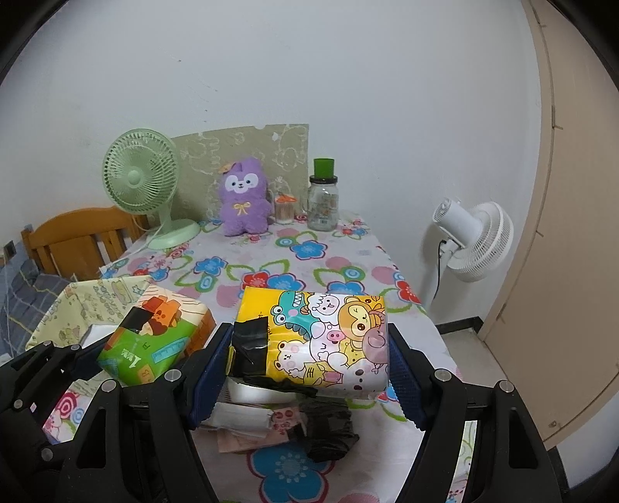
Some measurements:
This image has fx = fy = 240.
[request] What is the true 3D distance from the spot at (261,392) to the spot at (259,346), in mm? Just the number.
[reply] 162
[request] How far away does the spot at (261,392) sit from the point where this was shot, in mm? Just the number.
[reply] 227
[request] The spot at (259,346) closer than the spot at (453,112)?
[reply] Yep
